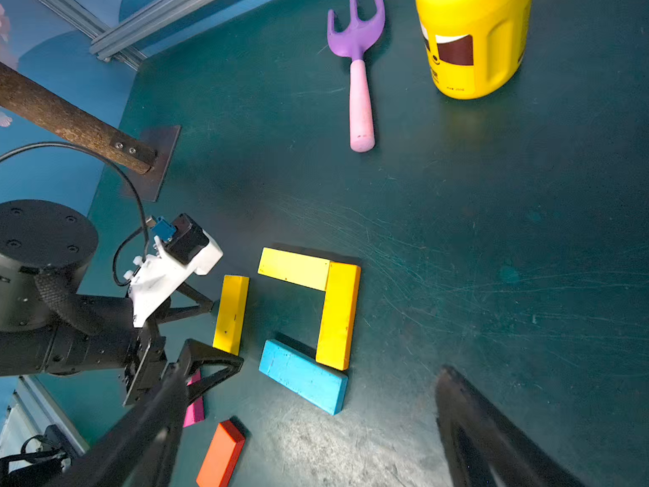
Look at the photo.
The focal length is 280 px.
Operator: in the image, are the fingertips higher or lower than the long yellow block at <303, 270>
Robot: lower
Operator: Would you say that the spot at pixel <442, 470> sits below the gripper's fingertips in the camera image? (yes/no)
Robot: yes
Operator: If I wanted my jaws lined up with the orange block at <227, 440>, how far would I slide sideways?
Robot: 8 cm to the left
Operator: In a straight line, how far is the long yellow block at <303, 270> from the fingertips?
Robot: 21 cm
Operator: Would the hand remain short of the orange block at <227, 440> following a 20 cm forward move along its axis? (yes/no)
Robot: no
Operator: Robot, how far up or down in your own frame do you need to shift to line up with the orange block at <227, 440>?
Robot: 22 cm down
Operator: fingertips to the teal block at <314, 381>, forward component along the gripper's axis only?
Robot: 11 cm
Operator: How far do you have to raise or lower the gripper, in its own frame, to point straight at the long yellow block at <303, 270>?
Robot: 8 cm down
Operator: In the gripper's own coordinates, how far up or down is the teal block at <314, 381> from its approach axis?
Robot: 14 cm down
